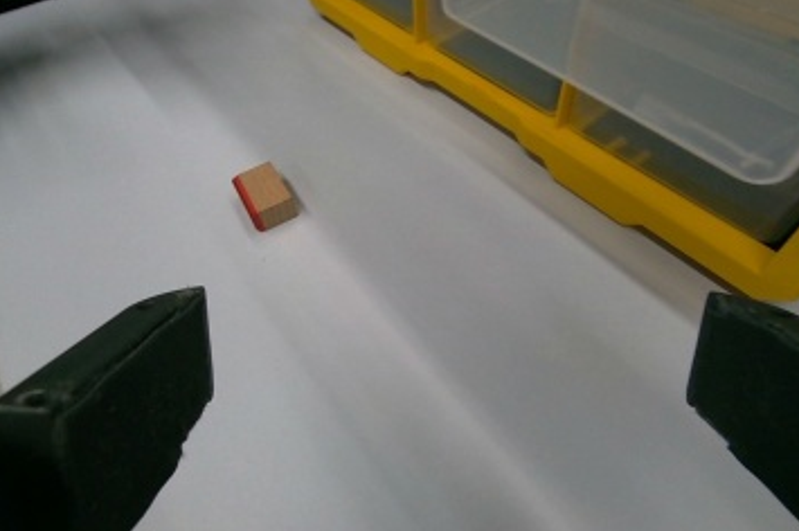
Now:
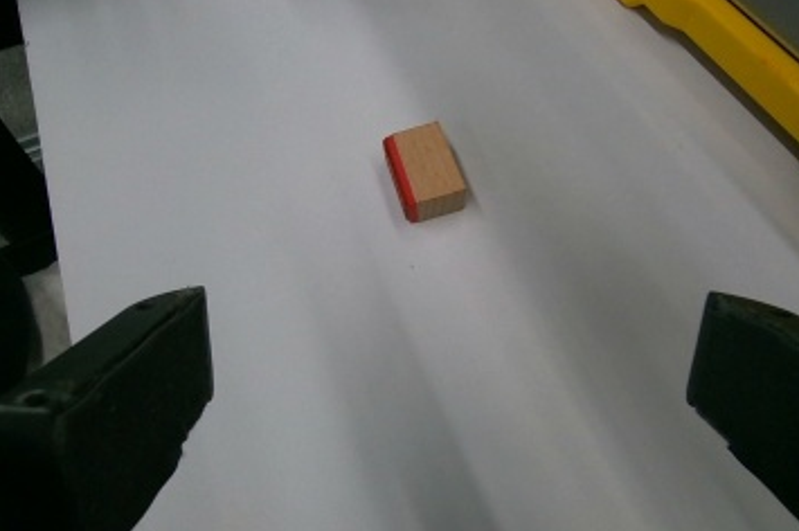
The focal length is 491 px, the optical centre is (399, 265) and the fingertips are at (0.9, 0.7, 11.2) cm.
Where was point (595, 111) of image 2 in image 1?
[384, 139]
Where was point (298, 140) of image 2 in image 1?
[169, 193]
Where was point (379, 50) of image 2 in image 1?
[224, 125]
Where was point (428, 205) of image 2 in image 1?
[269, 214]
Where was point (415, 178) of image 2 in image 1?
[256, 198]
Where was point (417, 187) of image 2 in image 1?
[258, 203]
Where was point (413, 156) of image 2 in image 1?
[253, 185]
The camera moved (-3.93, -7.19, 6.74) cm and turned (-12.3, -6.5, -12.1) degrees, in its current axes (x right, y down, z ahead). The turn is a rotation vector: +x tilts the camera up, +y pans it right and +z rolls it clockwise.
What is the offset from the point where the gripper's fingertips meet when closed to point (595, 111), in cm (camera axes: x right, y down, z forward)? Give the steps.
Same point in image 1: (384, 139)
Lens distortion: small
Without the rotation = (384, 139) rotated by (12.3, 6.5, 12.1) degrees = (482, 23)
Parallax in x = 482 − 595 = -113 px
Pixels from centre = 482 − 399 = 83 px
Depth = (focal length × move right − pixels from centre × move ahead) ÷ parallax = (491 × (-3.93) − 83 × 6.74) ÷ (-113) = (-1929.63 − 559.42) ÷ (-113) = -2489.05 ÷ (-113) = 22.0 cm
Right of the camera = (x − centre x) × depth ÷ focal length = (595 − 399) × 22.0 ÷ 491 = 8.8 cm
Down from the camera = (y − centre y) × depth ÷ focal length = (111 − 265) × 22.0 ÷ 491 = -6.9 cm
Offset = (right, down, depth) − fingertips = (8.8, -6.9, 22.0) − (0.9, 0.7, 11.2) = (7.9, -7.6, 10.8) cm
Between the fingers? no
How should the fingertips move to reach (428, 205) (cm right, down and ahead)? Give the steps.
Same point in image 1: (269, 214)
Lens distortion: small
Without the rotation = (269, 214) rotated by (12.3, 6.5, 12.1) degrees = (347, 85)
Parallax in y = 85 − 205 = -120 px
Pixels from centre = 85 − 265 = -180 px
Depth = (focal length × move down − pixels from centre × move ahead) ÷ parallax = (491 × (-7.19) − (-180) × 6.74) ÷ (-120) = (-3530.29 − (-1213.2)) ÷ (-120) = -2317.09 ÷ (-120) = 19.3 cm
Right of the camera = (x − centre x) × depth ÷ focal length = (428 − 399) × 19.3 ÷ 491 = 1.1 cm
Down from the camera = (y − centre y) × depth ÷ focal length = (205 − 265) × 19.3 ÷ 491 = -2.4 cm
Offset = (right, down, depth) − fingertips = (1.1, -2.4, 19.3) − (0.9, 0.7, 11.2) = (0.2, -3.1, 8.1) cm
Between the fingers? no
